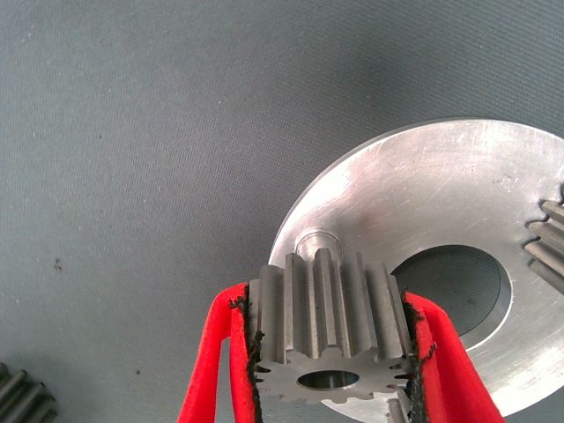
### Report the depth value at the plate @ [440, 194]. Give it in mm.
The scene depth at the plate @ [440, 194] is 114 mm.

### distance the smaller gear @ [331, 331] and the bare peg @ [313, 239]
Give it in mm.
Going straight from the smaller gear @ [331, 331] to the bare peg @ [313, 239] covers 47 mm.

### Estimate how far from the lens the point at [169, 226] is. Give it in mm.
Relative to the camera, the point at [169, 226] sits at a depth of 131 mm.

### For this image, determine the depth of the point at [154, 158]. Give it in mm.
From where the picture was taken, the point at [154, 158] is about 122 mm away.

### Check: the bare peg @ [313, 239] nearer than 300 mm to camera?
yes

